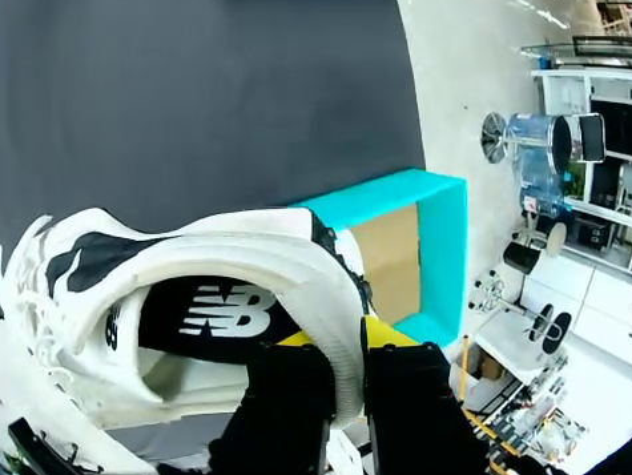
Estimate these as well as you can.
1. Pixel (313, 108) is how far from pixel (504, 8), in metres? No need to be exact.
2.40 metres
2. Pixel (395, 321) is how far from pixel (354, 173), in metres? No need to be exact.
0.37 metres
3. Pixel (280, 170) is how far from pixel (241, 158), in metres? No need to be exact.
0.06 metres
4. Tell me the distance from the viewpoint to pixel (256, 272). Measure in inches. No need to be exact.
4 inches
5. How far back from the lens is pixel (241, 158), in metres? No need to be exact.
0.40 metres
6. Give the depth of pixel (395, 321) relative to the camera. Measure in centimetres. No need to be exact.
63 centimetres
